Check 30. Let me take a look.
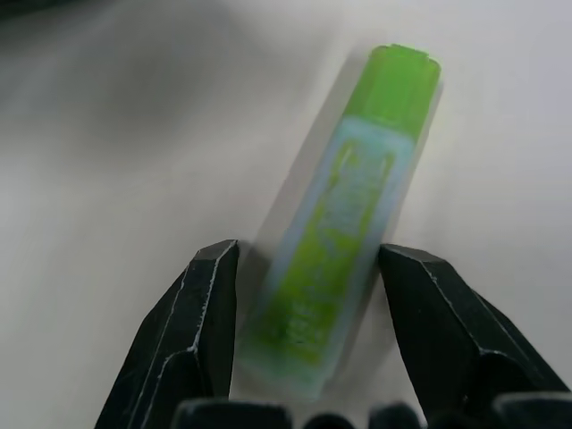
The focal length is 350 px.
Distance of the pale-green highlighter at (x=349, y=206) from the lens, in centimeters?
10.3 cm.

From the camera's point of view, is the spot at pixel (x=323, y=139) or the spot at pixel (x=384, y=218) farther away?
The spot at pixel (x=323, y=139).

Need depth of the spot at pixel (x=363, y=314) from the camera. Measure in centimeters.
10.3 cm.

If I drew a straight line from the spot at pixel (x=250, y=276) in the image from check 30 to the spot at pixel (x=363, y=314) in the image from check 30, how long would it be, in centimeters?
3.5 cm.

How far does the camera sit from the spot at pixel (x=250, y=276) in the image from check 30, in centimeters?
10.8 cm.

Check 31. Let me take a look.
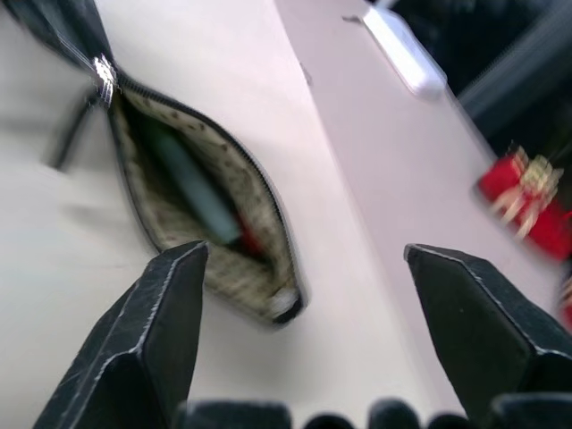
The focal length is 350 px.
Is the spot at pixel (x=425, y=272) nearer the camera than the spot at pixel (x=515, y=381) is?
No.

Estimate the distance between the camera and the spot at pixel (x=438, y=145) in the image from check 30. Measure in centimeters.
12.6 cm.

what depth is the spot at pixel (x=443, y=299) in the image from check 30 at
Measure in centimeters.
6.7 cm.

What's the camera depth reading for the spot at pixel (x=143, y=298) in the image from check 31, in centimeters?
6.7 cm.

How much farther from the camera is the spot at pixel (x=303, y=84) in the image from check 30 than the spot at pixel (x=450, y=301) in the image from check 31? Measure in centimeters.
5.8 cm.

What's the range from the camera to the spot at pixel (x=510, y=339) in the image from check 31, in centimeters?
6.1 cm.

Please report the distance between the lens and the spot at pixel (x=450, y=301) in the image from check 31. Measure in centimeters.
8.0 cm.

